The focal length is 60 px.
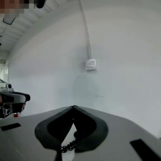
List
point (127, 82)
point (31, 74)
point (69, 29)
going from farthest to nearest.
point (31, 74), point (69, 29), point (127, 82)

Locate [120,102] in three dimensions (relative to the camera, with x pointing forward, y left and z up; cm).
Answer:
(42.7, -31.5, -17.8)

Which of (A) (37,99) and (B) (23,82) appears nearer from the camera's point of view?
(A) (37,99)

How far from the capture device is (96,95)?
48.7 centimetres

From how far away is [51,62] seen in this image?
0.628 metres

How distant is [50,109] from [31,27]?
5.750 ft

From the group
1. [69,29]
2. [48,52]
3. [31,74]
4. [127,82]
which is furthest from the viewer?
[31,74]

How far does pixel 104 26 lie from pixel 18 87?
2016 millimetres

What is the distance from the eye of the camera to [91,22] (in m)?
0.447

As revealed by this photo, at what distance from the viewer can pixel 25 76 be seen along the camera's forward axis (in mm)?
860

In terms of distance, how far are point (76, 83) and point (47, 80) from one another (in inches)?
14.79

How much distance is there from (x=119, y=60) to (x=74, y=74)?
404 mm

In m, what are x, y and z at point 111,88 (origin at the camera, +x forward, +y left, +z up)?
(0.450, -0.239, -0.064)

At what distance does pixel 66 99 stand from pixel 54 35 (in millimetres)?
781

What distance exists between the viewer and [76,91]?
541 mm

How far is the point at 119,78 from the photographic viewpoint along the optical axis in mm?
430

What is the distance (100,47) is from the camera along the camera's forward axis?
18.09 inches

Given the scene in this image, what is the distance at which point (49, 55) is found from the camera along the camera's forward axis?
0.635 meters

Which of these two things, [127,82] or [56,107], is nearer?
[127,82]

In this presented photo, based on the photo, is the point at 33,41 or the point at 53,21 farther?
the point at 33,41

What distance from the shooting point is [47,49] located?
643 mm

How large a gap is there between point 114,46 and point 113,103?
0.456 meters

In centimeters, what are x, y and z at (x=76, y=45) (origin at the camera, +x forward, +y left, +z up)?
(52.0, 2.9, 33.5)
